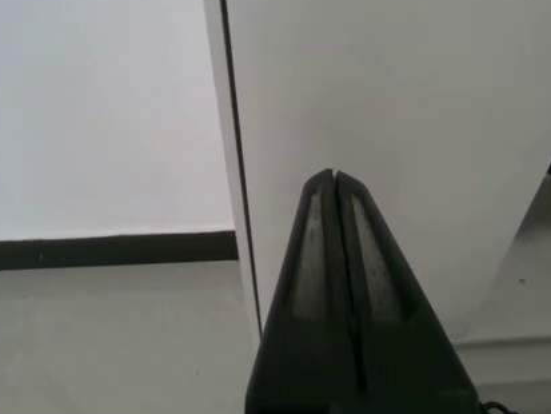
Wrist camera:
[INFO] farther of the surface at 158,406 and the surface at 331,120: surface at 158,406
[INFO] camera depth of the surface at 154,211 (cm): 68.6
[INFO] more distant: the surface at 444,198 or the surface at 124,156: surface at 124,156
[INFO] farther of the surface at 504,329 and the surface at 302,95: surface at 504,329
